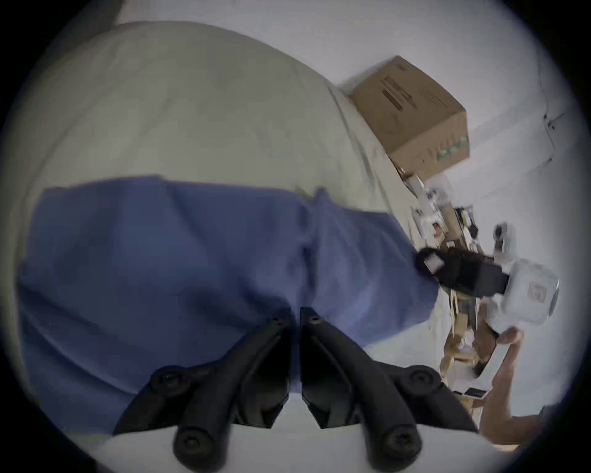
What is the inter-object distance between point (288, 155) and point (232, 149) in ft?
0.242

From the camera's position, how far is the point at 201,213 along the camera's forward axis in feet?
0.352

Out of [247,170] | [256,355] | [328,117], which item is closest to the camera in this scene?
[256,355]

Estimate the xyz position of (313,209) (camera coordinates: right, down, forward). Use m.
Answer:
(0.017, -0.027, 0.165)

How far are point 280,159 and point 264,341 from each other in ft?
0.573

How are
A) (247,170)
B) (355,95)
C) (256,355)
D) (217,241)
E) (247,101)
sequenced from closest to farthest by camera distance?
(256,355)
(217,241)
(247,170)
(247,101)
(355,95)

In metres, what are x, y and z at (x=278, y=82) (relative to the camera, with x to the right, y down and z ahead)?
(-0.036, -0.331, 0.279)

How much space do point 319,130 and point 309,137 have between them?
0.061 m

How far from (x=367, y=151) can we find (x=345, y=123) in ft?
0.342

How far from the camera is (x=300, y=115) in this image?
262mm

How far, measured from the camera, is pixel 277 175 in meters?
0.170

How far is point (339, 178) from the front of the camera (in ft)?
0.830

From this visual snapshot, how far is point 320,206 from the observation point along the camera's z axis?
0.173 meters

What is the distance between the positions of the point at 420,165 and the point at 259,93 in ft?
3.244

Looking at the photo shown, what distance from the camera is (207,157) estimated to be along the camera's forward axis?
0.414 feet

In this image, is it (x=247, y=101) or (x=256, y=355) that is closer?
(x=256, y=355)

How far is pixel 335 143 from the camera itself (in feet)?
0.991

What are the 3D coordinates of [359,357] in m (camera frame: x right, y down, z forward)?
(0.025, 0.048, 0.056)

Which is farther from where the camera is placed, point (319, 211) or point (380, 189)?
point (380, 189)

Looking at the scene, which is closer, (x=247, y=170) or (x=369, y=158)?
(x=247, y=170)

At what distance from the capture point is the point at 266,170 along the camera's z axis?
0.163 meters

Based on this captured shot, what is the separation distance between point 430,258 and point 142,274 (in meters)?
0.274

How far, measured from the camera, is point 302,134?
0.237m
